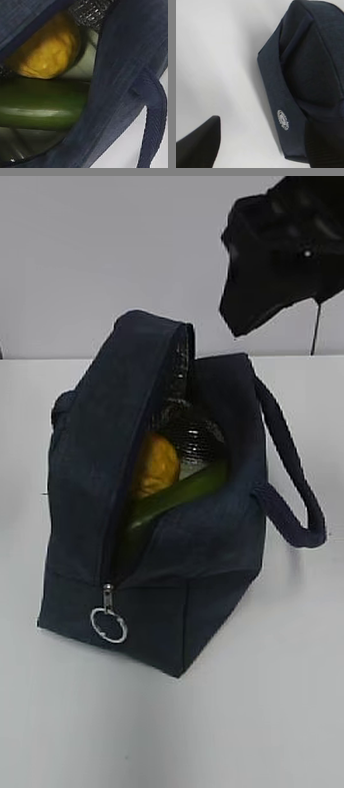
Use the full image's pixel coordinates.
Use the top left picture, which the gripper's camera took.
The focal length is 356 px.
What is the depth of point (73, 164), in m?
0.199
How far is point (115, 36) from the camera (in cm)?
22.0
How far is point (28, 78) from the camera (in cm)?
28.9
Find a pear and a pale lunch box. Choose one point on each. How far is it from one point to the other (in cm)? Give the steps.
Pear: at (46, 50), depth: about 26.9 cm
Pale lunch box: at (19, 142), depth: about 29.1 cm
Gap in the image plane: about 7.8 cm
Depth gap = 29.1 - 26.9 = 2.2 cm
Total distance = sqrt(gap in the image plane^2 + depth gap^2) = sqrt(7.8^2 + 2.2^2) = 8.1 cm
